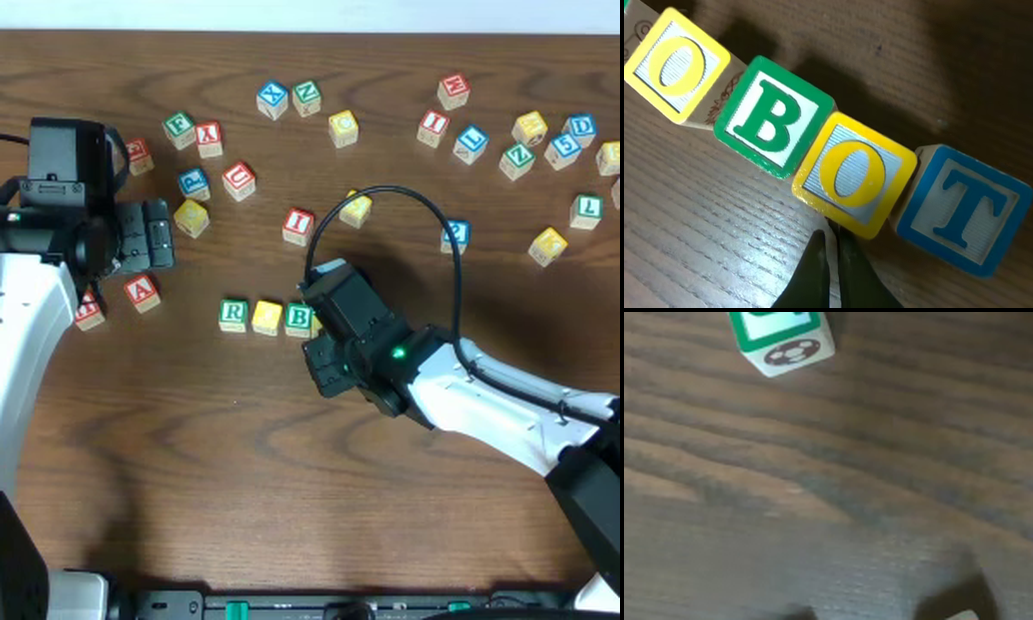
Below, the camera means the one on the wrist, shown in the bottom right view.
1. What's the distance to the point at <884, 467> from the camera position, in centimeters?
Estimated at 23 centimeters.
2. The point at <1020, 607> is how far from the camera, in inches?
9 inches, roughly.
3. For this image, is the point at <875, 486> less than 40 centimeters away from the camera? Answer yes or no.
Yes
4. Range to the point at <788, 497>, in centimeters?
Somewhere near 24 centimeters.
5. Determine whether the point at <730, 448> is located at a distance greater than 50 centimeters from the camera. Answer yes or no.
No
